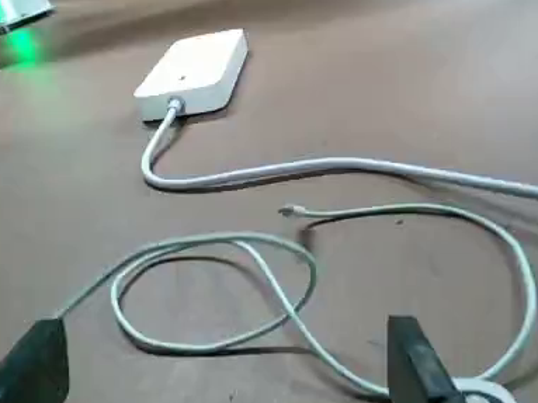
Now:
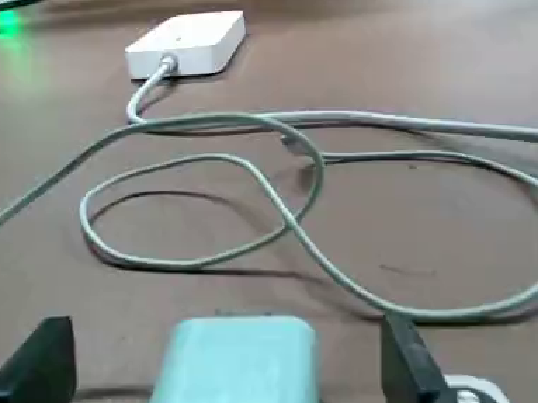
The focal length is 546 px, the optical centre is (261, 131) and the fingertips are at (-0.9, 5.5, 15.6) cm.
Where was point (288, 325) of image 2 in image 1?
out of view
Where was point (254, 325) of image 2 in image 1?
out of view
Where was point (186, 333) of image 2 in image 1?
out of view
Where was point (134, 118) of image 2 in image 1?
[148, 176]
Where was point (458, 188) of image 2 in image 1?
[440, 247]
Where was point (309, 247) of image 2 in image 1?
[308, 339]
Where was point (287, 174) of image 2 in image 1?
[290, 237]
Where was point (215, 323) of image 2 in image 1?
out of view
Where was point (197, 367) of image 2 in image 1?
out of view
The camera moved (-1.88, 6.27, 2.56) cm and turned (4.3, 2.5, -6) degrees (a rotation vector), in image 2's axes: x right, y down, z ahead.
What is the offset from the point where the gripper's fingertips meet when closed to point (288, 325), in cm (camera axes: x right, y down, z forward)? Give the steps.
Same point in image 1: out of view, so can't triangulate
Estimated depth ≈ 14.7 cm
Right of the camera = (x - centre x) × depth / focal length = (288 - 261) × 14.7 / 546 = 0.7 cm
Down from the camera = (y - centre y) × depth / focal length = (325 - 131) × 14.7 / 546 = 5.2 cm
From the fingertips = (right, down, depth) - fingertips = (0.7, 5.2, 14.7) - (-0.9, 5.5, 15.6) = (1.6, -0.3, -0.9) cm
Between the fingers? yes
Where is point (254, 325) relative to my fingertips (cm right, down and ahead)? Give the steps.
Same point in image 1: out of view, so can't triangulate
Estimated depth ≈ 14.8 cm
Right of the camera = (x - centre x) × depth / focal length = (254 - 261) × 14.8 / 546 = -0.2 cm
Down from the camera = (y - centre y) × depth / focal length = (325 - 131) × 14.8 / 546 = 5.3 cm
From the fingertips = (right, down, depth) - fingertips = (-0.2, 5.3, 14.8) - (-0.9, 5.5, 15.6) = (0.7, -0.2, -0.8) cm
Between the fingers? yes
